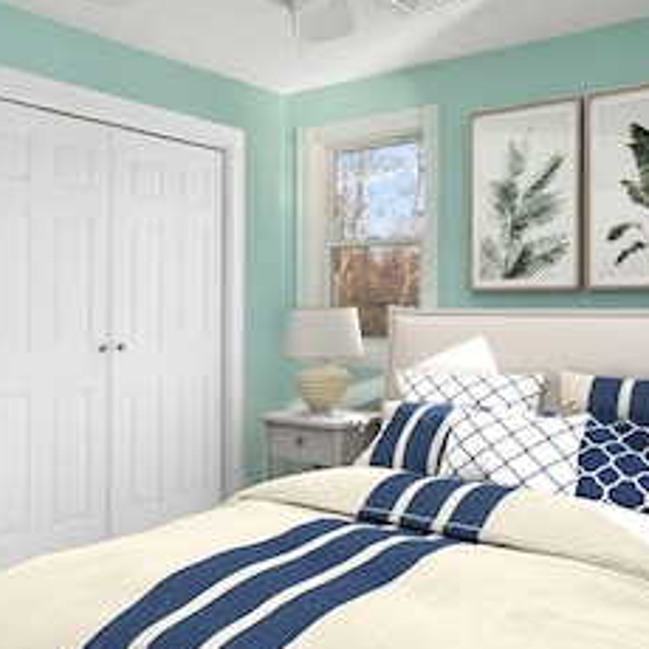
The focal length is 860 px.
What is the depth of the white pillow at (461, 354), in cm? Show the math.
Edges: (412, 365), (498, 372)
Physical span ≈ 37.9 cm
Span in pixels = √((498 - 412)² + (372 - 365)²) = 86 px
Distance = focal length × physical span / span in pixels = 860 × 37.9 / 86 = 379.0 cm
